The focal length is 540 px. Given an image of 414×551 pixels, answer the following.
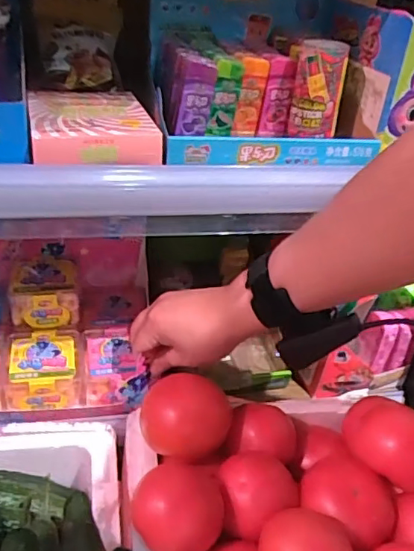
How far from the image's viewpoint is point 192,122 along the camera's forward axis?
0.46 metres

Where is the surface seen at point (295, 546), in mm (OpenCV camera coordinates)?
(60, 184, 373)

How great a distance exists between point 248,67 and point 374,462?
34.9 centimetres

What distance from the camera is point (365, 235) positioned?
14.40 inches

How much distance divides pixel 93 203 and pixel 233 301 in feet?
0.46

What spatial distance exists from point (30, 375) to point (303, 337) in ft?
0.94

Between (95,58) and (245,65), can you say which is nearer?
(245,65)

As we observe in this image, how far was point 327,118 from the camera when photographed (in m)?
0.48

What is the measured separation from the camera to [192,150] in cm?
43.8

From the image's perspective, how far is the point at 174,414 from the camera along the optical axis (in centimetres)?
45.8

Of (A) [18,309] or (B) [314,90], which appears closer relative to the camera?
(B) [314,90]

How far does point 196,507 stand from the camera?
39.1 centimetres

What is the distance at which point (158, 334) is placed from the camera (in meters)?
0.50

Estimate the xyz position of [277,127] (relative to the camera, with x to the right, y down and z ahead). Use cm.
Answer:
(6.7, -14.1, 51.6)

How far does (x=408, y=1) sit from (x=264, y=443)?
101.03 inches

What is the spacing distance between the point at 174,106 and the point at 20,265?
0.28 metres

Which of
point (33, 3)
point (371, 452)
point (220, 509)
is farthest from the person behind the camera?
point (33, 3)

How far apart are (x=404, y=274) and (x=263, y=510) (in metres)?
0.21

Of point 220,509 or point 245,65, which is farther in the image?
point 245,65

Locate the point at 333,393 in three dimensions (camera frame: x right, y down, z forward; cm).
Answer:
(14.5, 13.5, 62.9)

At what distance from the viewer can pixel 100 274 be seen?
681 mm

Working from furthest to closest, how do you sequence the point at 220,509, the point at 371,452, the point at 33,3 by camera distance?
1. the point at 33,3
2. the point at 371,452
3. the point at 220,509

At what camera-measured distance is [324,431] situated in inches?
21.82
